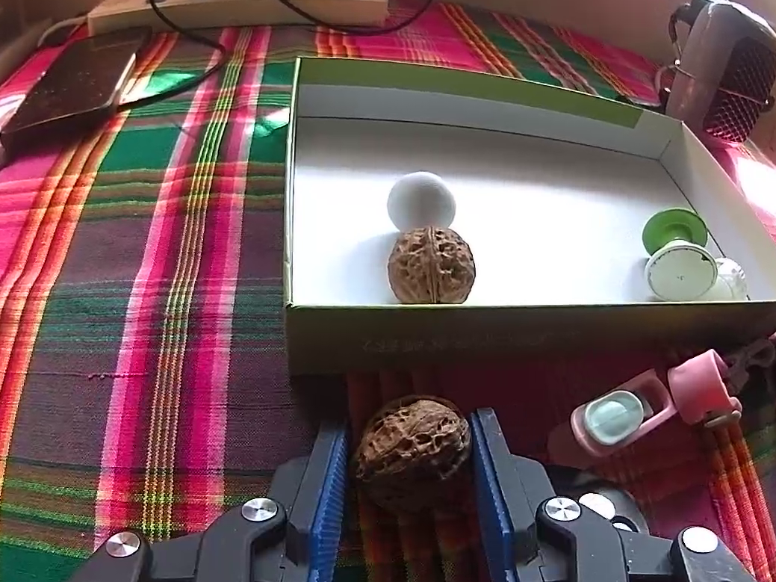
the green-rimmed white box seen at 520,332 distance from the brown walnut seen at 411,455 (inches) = 2
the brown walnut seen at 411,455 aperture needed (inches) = 1
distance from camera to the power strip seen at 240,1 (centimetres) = 29
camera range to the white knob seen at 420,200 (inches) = 6
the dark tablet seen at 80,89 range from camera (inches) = 8
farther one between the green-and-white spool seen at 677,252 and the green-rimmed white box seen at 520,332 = green-and-white spool
